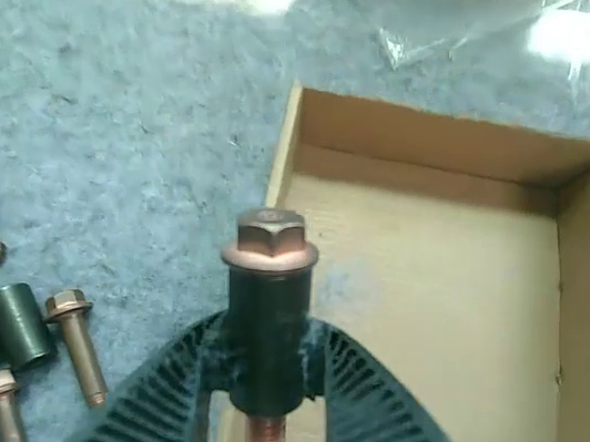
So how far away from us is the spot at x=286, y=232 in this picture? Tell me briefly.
I'd say 101 mm.

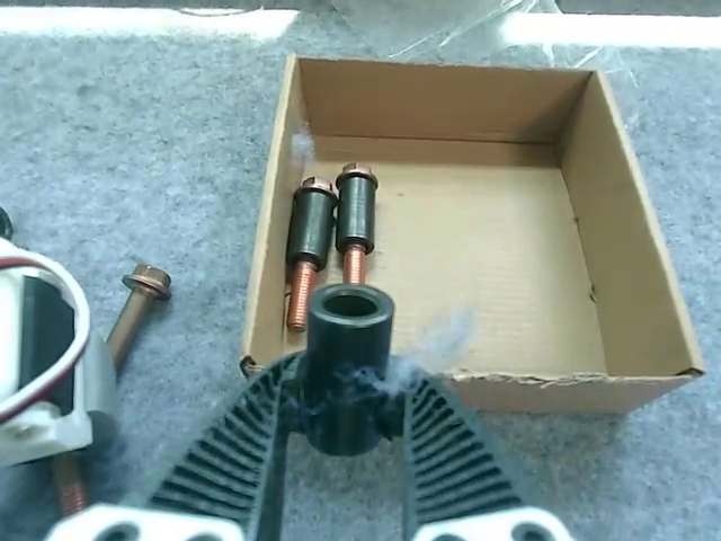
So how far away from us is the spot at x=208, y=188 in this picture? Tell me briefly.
I'd say 257 mm.

